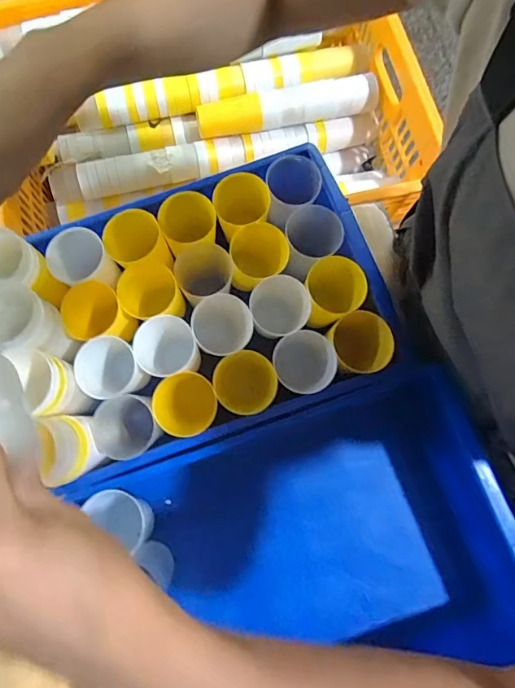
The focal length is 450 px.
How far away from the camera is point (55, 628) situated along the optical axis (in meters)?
0.201

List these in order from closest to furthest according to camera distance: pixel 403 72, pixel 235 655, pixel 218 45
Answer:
pixel 235 655 < pixel 218 45 < pixel 403 72

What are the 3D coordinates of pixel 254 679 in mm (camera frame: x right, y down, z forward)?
(-3, 147, 216)

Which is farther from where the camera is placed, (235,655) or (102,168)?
(102,168)

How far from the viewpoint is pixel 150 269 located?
0.489 metres

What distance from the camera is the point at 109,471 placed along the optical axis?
17.74 inches

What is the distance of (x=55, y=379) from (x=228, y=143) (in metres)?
0.513

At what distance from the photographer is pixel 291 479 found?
55.9cm

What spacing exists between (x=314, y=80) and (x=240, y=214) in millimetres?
369

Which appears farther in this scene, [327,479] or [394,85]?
[394,85]

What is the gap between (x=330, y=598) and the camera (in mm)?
536

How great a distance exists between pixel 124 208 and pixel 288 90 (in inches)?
16.44

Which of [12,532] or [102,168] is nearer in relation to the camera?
[12,532]

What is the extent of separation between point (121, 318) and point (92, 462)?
15.2cm

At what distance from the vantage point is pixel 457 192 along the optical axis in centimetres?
26.2

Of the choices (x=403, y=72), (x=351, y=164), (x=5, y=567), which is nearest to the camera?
(x=5, y=567)

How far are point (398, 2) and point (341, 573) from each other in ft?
1.796

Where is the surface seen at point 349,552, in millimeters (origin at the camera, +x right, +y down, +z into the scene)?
(102, 233, 548)

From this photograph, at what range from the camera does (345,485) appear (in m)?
0.557

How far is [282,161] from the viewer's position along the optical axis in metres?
0.500

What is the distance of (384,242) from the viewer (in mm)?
608

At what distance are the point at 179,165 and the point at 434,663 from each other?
0.703 meters

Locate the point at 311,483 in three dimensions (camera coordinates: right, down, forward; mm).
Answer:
(61, 162, 560)
